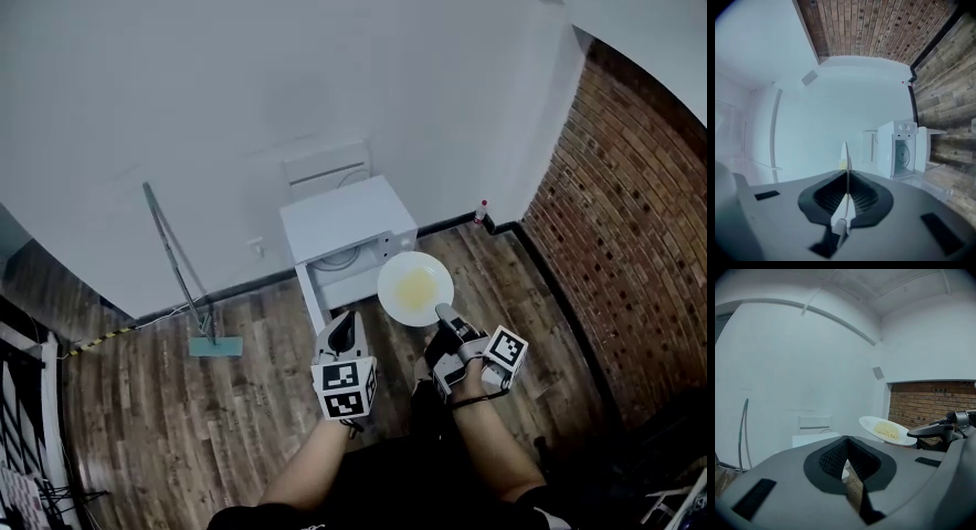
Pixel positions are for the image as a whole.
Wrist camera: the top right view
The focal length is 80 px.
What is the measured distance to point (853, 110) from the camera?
0.883 meters

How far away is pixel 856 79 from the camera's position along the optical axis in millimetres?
927

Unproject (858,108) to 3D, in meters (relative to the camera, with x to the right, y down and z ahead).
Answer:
(0.147, -0.263, 0.884)

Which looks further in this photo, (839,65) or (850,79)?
(850,79)

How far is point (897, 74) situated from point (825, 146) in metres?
1.333

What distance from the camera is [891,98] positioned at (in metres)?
0.882

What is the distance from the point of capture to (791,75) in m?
0.850

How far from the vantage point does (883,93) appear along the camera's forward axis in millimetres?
892

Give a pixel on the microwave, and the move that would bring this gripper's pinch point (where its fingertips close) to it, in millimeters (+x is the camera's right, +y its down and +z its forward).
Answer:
(908, 149), offset (539, 112, 433)

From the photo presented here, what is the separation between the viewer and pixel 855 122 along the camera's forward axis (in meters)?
0.870

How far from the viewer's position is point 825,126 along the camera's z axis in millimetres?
882

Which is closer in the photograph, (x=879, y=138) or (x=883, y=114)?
(x=879, y=138)

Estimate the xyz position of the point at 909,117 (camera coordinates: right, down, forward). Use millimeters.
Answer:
(874, -187, 848)

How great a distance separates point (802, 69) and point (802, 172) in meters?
1.367

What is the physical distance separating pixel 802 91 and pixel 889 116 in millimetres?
1215

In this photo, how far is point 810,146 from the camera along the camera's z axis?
870mm

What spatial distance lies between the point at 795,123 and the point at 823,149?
498 millimetres
